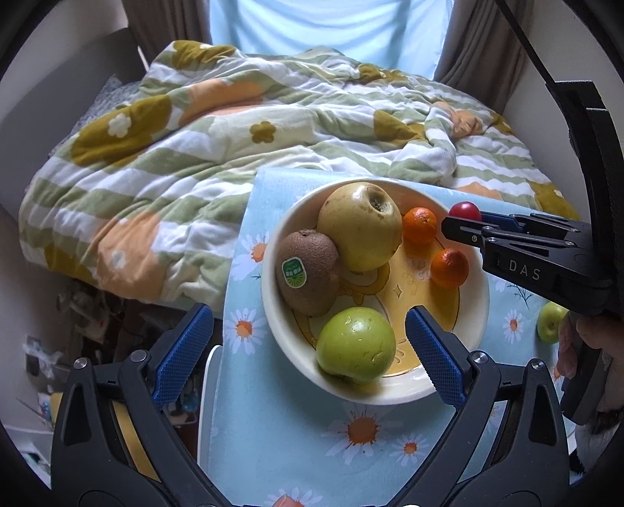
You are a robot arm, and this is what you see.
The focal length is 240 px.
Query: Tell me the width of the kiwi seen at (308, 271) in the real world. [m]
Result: 0.05 m.
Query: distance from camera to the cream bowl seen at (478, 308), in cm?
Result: 17 cm.
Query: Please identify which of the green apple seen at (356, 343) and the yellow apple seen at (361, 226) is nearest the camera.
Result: The green apple.
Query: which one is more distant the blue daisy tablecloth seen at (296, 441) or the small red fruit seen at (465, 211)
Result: The small red fruit.
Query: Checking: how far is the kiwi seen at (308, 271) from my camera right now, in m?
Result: 0.16 m.
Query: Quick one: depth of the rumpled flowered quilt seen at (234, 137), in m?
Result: 0.54 m.
